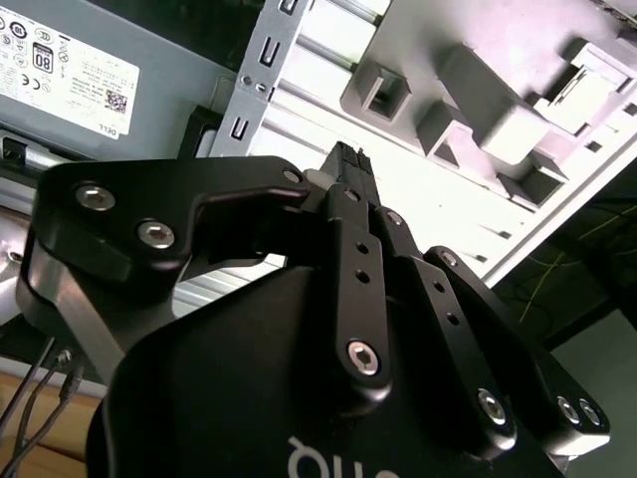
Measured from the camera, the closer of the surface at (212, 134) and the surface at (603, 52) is the surface at (212, 134).
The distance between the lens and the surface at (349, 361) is 6.7 cm.
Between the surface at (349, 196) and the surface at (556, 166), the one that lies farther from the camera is the surface at (556, 166).
